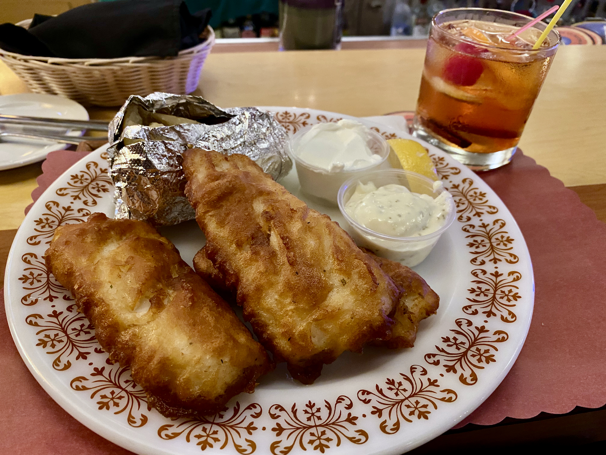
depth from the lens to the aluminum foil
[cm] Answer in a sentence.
Along the camera's viewing axis, the aluminum foil is 29.7 cm out.
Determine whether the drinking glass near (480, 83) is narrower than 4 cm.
No
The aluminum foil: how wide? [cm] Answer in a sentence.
The width across the aluminum foil works out to 9.8 cm.
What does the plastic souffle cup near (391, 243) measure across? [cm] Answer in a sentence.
For the plastic souffle cup near (391, 243), the width is 6.0 cm.
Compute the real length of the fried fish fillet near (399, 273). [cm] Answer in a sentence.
A ruler laid along the fried fish fillet near (399, 273) would read about 12.1 cm.
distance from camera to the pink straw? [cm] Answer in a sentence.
The pink straw sits 33.5 cm from the camera.
